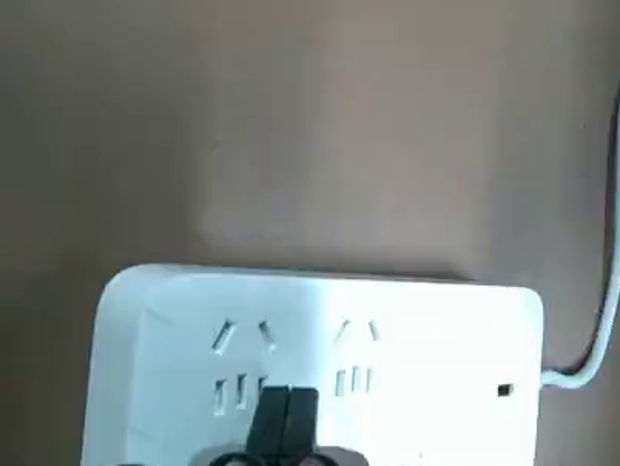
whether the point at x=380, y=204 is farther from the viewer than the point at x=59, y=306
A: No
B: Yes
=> B
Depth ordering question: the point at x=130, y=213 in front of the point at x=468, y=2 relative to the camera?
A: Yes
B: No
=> A
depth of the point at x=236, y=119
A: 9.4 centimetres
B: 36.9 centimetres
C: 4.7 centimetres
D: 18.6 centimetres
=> D
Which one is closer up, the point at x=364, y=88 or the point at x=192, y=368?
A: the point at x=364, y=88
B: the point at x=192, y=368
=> B
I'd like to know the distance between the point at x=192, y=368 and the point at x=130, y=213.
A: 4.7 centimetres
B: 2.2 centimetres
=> A
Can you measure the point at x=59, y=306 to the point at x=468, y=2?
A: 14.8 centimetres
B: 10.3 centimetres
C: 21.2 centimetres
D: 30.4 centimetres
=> C
